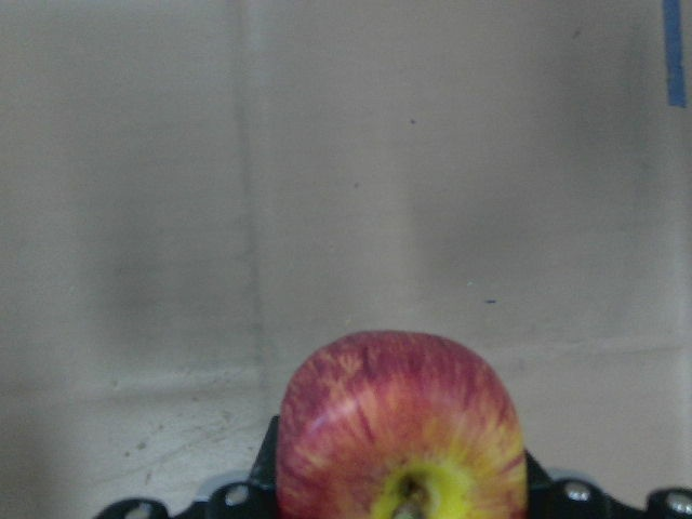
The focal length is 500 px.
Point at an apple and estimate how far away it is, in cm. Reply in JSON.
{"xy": [400, 427], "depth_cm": 10.8}
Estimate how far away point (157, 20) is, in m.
0.281
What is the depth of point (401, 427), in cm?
10.8
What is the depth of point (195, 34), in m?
0.281
